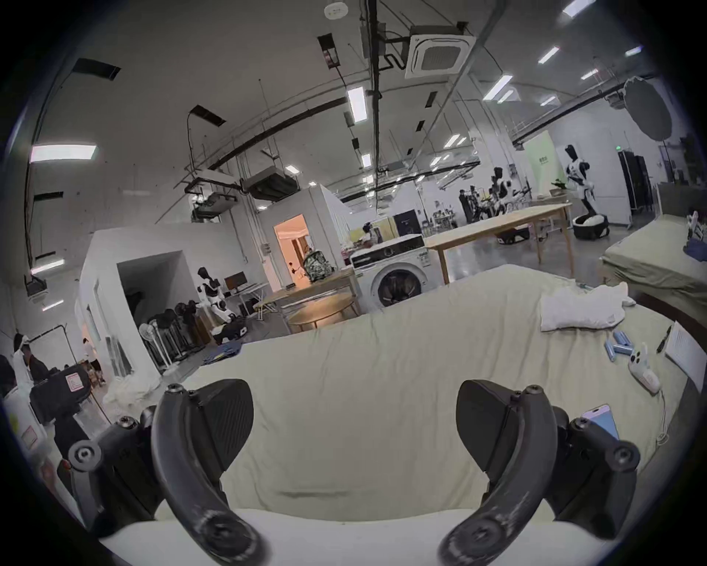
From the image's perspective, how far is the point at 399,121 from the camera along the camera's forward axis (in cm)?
676.2

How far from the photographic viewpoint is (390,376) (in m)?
0.571

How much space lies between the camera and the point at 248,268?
20.199ft

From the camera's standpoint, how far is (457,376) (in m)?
0.458

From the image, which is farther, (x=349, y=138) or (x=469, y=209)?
(x=349, y=138)

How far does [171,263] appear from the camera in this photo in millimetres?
4163

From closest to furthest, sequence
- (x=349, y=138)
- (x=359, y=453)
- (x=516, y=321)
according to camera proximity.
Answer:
(x=359, y=453), (x=516, y=321), (x=349, y=138)

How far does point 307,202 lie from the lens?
251.42 inches

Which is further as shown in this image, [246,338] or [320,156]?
[320,156]

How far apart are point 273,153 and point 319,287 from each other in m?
7.388

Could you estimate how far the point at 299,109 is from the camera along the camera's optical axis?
14.724 ft

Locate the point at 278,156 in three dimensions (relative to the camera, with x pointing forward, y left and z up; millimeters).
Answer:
(6804, 2870, 4865)

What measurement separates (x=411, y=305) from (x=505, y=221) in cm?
138.3

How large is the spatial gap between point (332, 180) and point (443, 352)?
938.5cm

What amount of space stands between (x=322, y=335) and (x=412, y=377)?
1.988 ft

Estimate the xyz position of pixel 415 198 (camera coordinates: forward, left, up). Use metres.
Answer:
(7.563, -2.418, 3.321)

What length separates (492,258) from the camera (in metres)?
3.247

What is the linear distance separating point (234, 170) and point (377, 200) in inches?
217.30

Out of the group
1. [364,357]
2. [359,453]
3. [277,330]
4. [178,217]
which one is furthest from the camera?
[178,217]

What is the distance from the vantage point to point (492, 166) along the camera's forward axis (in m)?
4.857

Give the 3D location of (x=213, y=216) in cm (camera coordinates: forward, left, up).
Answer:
(556.7, 451.7, 215.1)

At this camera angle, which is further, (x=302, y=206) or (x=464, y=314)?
(x=302, y=206)

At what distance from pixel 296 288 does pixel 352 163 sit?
27.054 feet
